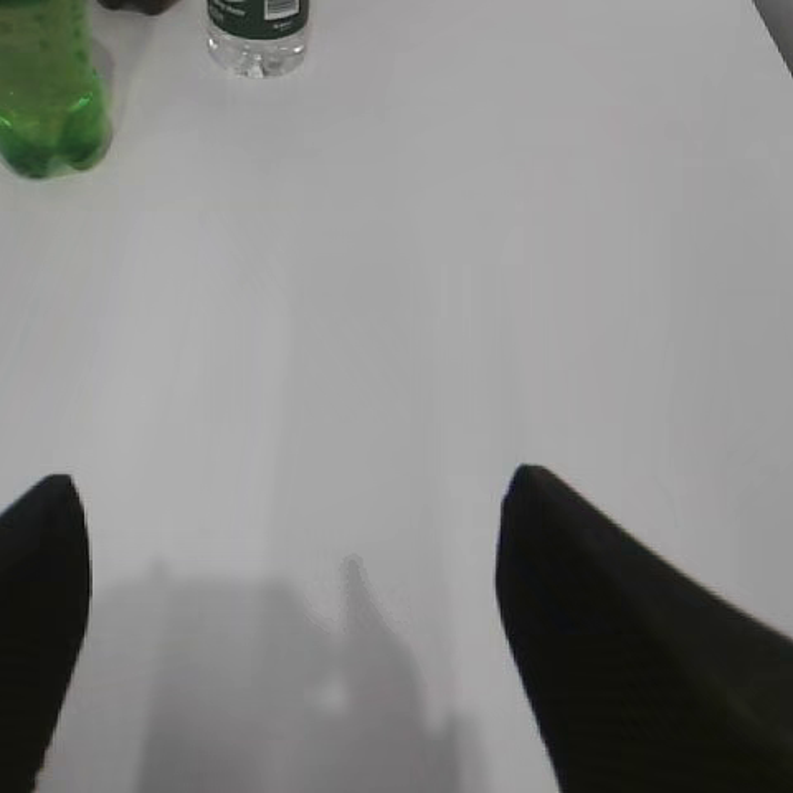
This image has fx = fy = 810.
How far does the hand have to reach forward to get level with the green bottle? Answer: 28.3 centimeters.
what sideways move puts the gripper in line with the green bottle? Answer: 10.9 centimeters to the left.
